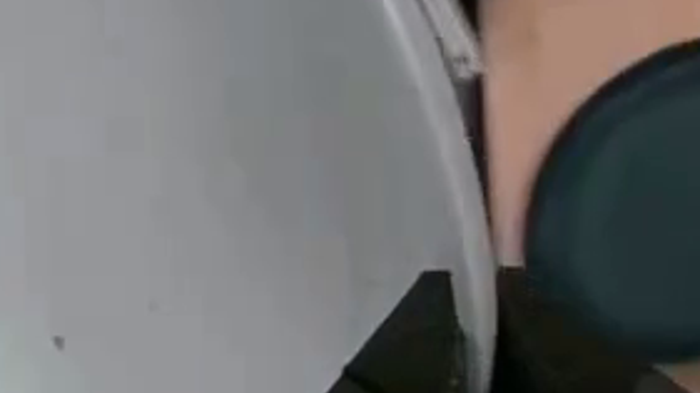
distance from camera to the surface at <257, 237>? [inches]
5.6

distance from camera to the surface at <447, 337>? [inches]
3.3

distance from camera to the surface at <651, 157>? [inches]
18.2

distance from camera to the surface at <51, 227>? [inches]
7.0

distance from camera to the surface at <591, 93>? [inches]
21.6

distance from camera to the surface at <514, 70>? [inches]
24.3

